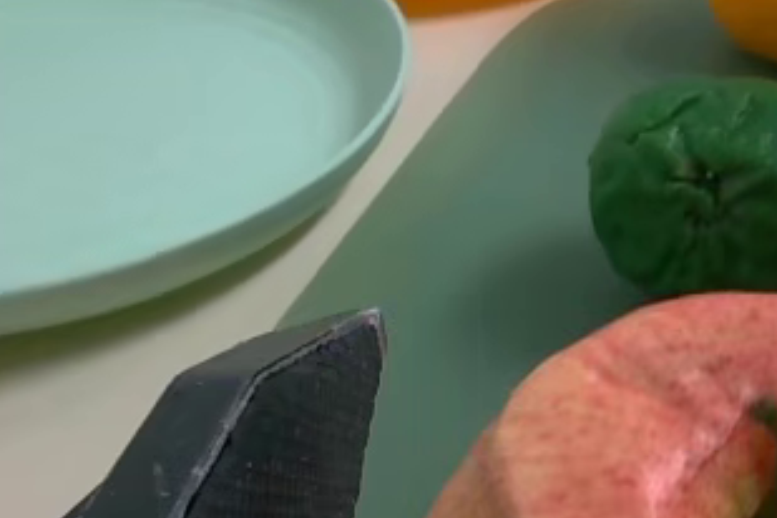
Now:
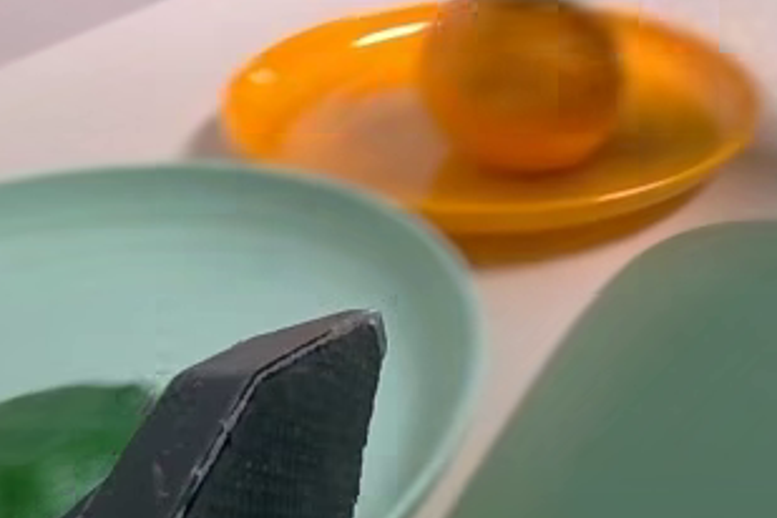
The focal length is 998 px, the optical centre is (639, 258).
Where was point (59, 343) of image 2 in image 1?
[33, 62]
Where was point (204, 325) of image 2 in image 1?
[164, 48]
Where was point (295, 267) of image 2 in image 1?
[241, 5]
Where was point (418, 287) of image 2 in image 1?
[355, 15]
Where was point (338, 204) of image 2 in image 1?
out of view
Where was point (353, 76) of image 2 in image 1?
out of view
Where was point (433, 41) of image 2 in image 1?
out of view
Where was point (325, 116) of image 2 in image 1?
out of view
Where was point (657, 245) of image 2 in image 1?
out of view
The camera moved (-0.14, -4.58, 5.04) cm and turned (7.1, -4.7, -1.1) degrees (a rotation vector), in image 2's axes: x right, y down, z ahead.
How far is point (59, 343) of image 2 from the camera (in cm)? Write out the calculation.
Match in image 1: (33, 62)
Lens distortion: too large to triangulate
Estimated depth ≈ 25.7 cm
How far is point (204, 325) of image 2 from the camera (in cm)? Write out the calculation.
Match in image 1: (164, 48)
Lens distortion: small
Without the rotation = (164, 48) rotated by (-7.1, 4.7, 1.1) degrees = (271, 172)
Disparity in y = 172 - 325 = -153 px
Pixels from centre = 172 - 258 = -86 px
Depth = (focal length * move down - pixels from centre * move ahead) / disparity = (998 * (-4.58) - (-86) * 5.04) / (-153) = (-4570.84 - (-433.44)) / (-153) = -4137.4 / (-153) = 27.0 cm
